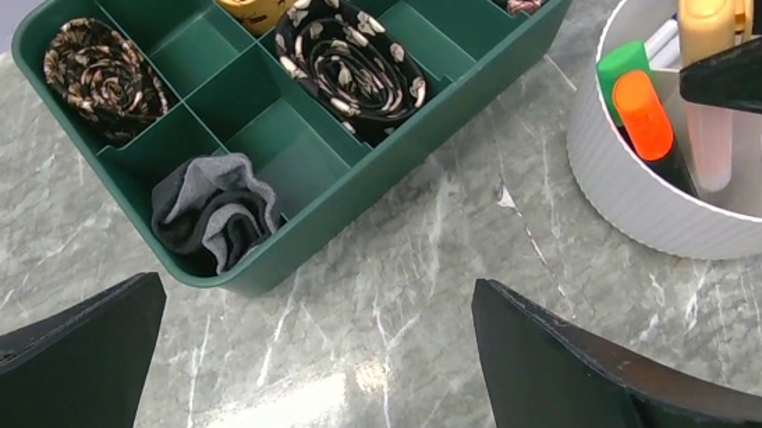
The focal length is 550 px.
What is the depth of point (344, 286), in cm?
35.3
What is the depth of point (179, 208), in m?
0.297
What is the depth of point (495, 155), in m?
0.366
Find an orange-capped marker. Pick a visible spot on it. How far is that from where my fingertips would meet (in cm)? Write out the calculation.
Where the fingertips would meet: pixel (316, 288), depth ≈ 14.9 cm
Orange-capped marker: pixel (644, 119), depth ≈ 23.6 cm
Forward = object depth − fingertip depth = 23.6 − 14.9 = 8.7 cm
Right of the fingertips ≈ 14.0 cm
Down from the fingertips ≈ -6.3 cm
Distance = √(forward² + right² + down²) = √(8.7² + 14.0² + (-6.3)²) = 17.6 cm
